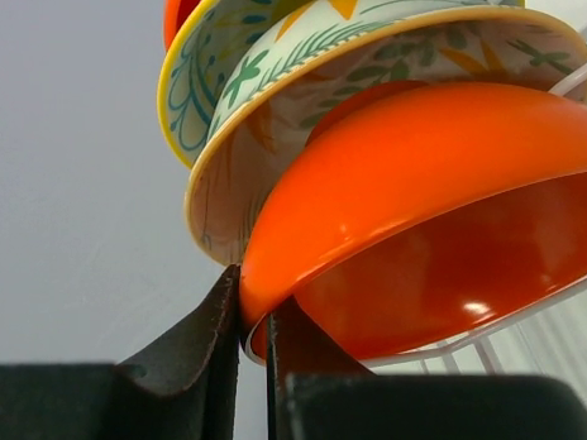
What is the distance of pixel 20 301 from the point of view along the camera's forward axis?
373 millimetres

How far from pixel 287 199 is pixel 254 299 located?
25mm

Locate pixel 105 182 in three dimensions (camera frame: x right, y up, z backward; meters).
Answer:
(-0.158, 0.031, -0.409)

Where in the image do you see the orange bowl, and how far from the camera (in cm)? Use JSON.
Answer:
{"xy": [449, 200], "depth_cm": 9.6}

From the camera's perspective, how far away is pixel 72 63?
0.383 m

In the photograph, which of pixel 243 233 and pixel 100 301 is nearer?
pixel 243 233

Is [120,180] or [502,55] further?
[120,180]

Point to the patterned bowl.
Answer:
(372, 47)

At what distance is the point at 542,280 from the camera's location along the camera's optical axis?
170mm

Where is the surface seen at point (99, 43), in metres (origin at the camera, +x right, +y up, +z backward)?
(-0.159, 0.144, -0.395)

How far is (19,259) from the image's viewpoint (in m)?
0.370

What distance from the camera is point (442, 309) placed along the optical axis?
0.615 ft

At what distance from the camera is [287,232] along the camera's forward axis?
0.113m

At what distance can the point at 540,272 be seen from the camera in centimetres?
16.9

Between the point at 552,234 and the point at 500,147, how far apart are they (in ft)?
0.256

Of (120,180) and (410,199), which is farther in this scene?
(120,180)

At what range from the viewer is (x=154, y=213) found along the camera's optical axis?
1.450 ft

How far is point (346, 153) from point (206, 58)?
0.066 meters

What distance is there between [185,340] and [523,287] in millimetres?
133
